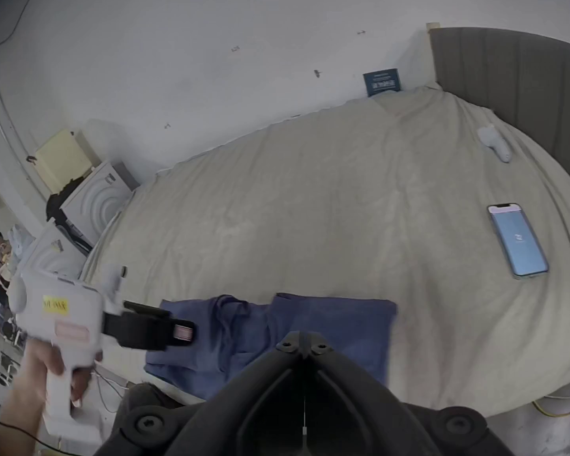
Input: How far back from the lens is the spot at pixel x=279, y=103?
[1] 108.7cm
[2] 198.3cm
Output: 1
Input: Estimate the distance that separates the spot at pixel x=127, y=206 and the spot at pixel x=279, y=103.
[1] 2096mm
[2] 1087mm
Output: 2
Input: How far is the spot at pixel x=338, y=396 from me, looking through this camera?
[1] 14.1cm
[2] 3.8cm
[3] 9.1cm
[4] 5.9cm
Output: 4
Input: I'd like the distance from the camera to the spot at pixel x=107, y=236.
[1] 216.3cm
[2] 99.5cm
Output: 2
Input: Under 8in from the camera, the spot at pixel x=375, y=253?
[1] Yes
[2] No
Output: 2
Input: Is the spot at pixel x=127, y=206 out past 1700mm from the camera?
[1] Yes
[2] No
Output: 2
